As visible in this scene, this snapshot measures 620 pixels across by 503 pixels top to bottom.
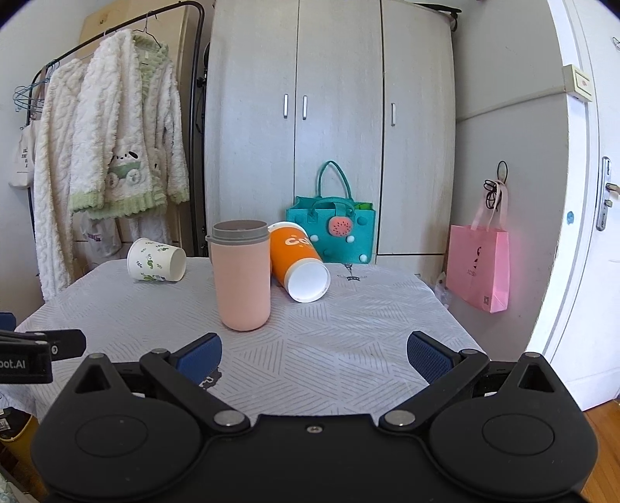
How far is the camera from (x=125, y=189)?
70.2 cm

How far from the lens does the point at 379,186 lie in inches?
43.03

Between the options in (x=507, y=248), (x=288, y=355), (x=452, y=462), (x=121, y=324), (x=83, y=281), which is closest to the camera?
(x=452, y=462)

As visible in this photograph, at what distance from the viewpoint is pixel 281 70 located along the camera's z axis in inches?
35.43

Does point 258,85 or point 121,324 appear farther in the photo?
point 258,85

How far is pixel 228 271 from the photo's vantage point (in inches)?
10.78

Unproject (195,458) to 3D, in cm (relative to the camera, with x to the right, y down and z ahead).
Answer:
(-2.2, 3.5, 4.3)

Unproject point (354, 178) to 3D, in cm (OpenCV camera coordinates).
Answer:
(16.2, -36.4, 107.4)

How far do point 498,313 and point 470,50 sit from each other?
1081 mm

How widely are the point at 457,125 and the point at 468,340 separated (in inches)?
45.46

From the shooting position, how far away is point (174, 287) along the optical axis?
0.40 metres

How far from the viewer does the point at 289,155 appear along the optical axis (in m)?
1.02

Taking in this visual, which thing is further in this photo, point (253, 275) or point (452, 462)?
point (253, 275)

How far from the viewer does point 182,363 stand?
9.2 centimetres

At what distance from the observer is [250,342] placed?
11.21 inches

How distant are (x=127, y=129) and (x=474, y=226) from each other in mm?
1175

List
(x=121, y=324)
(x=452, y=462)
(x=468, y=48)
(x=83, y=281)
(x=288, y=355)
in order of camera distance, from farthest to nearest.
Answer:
(x=468, y=48)
(x=83, y=281)
(x=121, y=324)
(x=288, y=355)
(x=452, y=462)

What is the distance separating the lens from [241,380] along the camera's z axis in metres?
0.23

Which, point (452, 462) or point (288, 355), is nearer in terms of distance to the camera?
point (452, 462)

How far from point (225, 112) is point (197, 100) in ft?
1.19

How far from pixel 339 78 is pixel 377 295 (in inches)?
36.99

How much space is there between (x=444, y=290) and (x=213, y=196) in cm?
102.1

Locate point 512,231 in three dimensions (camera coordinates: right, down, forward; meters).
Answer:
(0.634, -0.128, 0.754)
